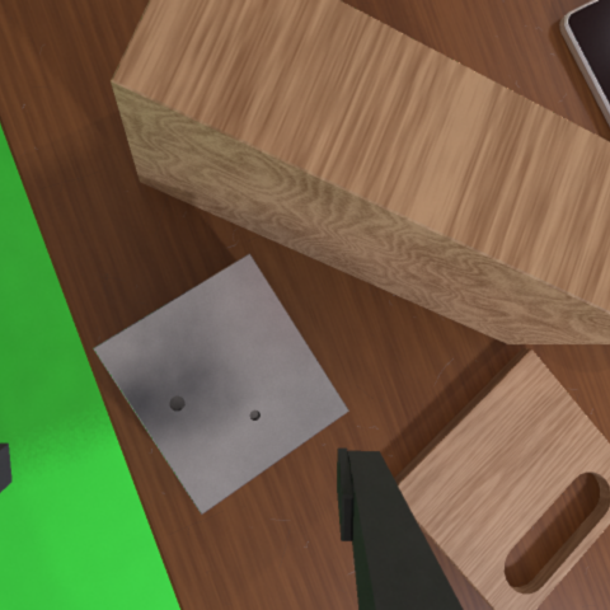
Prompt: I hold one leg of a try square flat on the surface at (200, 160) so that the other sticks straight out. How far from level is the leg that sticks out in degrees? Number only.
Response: 0

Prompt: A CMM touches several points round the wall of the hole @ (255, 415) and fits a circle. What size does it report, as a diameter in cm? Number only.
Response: 0.5

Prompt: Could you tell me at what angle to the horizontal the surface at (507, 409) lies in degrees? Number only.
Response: 0

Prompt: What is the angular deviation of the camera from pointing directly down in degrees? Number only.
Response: 12

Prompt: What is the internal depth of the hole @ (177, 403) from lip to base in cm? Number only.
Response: 1.0

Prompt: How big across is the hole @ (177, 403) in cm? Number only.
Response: 0.8

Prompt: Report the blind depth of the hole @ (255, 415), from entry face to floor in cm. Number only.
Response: 0.9

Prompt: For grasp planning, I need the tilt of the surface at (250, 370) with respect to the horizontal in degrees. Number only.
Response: 0

